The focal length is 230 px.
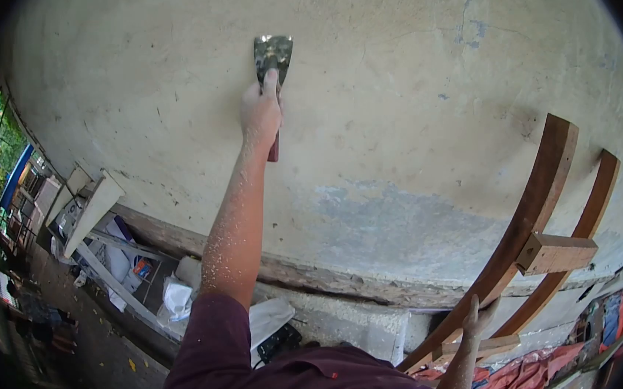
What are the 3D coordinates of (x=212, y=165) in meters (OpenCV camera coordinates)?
(-0.276, -0.082, 0.587)

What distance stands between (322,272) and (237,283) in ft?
2.95

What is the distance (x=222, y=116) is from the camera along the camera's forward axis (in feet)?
1.41

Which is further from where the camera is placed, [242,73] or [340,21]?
[242,73]

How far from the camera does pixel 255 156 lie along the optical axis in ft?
0.97

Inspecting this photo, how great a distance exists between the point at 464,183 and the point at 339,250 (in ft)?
1.86

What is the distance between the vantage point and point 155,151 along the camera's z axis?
0.59 meters

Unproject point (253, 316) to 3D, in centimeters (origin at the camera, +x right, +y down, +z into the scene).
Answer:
(-36.6, 76.7, 125.7)

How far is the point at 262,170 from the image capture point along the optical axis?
30.9 centimetres

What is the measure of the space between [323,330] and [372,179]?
116.6cm

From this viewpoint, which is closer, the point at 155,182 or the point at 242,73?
the point at 242,73

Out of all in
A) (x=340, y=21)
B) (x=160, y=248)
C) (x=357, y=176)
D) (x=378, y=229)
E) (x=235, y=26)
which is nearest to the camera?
(x=340, y=21)

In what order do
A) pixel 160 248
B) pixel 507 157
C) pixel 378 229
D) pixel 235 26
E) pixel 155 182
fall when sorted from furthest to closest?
pixel 160 248, pixel 155 182, pixel 378 229, pixel 507 157, pixel 235 26

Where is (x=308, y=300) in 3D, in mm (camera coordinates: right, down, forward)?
(-18, 686, 1358)

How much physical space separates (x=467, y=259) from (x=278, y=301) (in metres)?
1.06

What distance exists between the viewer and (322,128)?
1.329 feet

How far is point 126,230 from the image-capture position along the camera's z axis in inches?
70.49

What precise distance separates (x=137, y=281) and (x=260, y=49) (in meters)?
2.84

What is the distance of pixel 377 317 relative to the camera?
124.3 cm

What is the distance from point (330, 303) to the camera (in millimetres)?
1346

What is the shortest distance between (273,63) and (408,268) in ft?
3.03

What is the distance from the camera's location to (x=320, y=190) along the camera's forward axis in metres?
0.57
